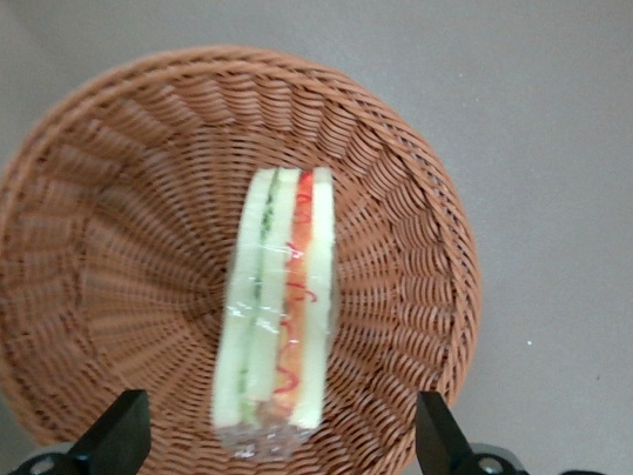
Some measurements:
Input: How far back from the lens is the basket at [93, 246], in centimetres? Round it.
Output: 30
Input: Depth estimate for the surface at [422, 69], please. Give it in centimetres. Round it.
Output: 30
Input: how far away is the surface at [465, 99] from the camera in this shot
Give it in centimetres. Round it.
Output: 30
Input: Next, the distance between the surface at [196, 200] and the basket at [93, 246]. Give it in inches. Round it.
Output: 3
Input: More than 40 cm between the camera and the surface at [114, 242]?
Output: nope
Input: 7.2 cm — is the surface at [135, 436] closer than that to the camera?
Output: nope
